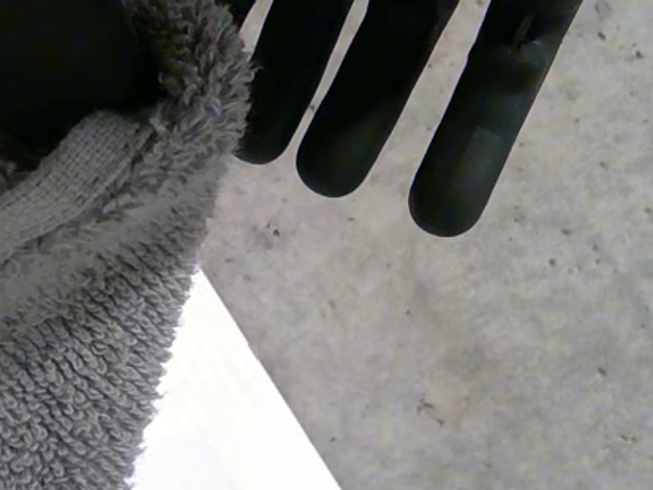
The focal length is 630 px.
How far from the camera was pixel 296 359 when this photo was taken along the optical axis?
57.4 centimetres

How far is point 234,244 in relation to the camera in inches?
22.33

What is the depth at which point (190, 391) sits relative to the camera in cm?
41.6

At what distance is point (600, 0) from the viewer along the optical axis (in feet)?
1.685

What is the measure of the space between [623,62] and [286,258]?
1.043ft

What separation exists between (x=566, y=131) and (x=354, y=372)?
271mm

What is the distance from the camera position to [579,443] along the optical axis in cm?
55.7

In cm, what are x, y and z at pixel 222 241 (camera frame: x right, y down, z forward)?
(-9.6, -0.4, 56.8)

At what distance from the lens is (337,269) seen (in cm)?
56.1

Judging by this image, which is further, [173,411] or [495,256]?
[495,256]

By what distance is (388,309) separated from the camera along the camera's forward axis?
56.0 centimetres

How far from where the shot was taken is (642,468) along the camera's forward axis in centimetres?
55.4

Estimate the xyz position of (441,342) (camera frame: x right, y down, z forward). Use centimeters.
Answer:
(9.8, 8.4, 55.9)

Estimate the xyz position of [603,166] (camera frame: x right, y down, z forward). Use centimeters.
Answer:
(22.2, -6.4, 52.9)

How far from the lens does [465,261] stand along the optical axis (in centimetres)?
54.9

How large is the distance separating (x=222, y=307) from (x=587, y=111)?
0.349 metres

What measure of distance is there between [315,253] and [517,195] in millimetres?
177

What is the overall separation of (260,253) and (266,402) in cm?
13.0

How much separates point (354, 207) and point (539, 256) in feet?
0.518

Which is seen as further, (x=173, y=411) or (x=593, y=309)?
(x=593, y=309)
